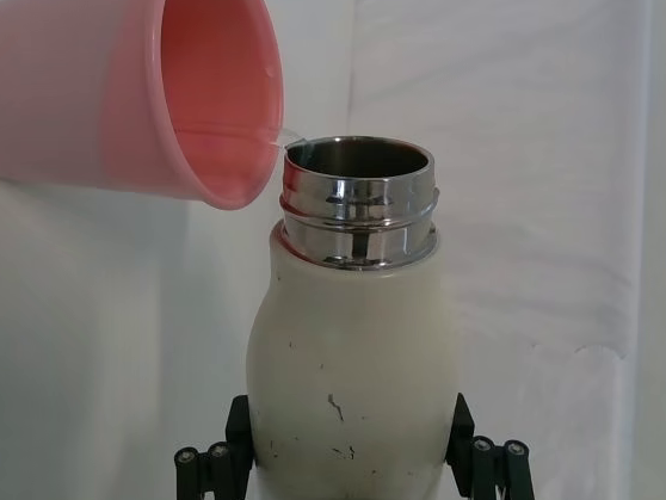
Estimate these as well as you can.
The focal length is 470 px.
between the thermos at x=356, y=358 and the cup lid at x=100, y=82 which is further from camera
The thermos
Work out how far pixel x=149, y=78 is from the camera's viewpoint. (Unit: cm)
Approx. 9.7 centimetres
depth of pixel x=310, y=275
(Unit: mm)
Approx. 119 millimetres
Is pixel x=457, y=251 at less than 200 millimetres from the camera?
No
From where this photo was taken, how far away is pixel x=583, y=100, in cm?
Approx. 45.3 centimetres
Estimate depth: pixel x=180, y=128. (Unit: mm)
Approx. 162 millimetres
